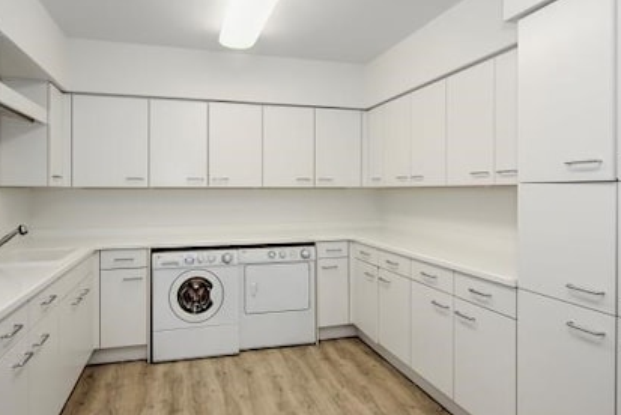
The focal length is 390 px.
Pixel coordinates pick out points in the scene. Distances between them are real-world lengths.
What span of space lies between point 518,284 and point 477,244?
1.02 metres

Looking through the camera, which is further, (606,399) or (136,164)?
(136,164)

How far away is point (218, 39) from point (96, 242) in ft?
6.59

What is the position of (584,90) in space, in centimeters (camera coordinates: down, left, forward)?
(-46, -107, 158)

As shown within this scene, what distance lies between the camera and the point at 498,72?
7.53 ft

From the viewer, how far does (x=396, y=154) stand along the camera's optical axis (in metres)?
3.37

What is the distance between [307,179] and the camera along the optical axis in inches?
146

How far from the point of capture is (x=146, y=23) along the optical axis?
9.17 feet

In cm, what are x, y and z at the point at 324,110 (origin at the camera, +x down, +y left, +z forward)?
(-95, -12, 376)

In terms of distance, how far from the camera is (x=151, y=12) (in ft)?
8.63

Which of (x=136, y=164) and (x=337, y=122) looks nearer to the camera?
(x=136, y=164)

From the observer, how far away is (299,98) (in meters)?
3.65

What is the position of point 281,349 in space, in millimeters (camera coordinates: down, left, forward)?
(1201, 252, 3341)

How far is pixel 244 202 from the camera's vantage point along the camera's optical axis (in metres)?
3.84

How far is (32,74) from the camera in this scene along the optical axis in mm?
2569

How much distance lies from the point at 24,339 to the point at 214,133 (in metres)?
2.21

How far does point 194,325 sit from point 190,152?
4.78 feet

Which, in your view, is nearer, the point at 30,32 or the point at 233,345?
the point at 30,32

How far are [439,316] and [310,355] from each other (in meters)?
1.24

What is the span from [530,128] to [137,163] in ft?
9.34

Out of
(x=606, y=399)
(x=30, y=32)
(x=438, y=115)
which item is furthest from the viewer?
(x=438, y=115)

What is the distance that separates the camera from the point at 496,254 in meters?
2.73

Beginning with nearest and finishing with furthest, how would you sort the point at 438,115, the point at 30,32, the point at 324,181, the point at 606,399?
1. the point at 606,399
2. the point at 30,32
3. the point at 438,115
4. the point at 324,181
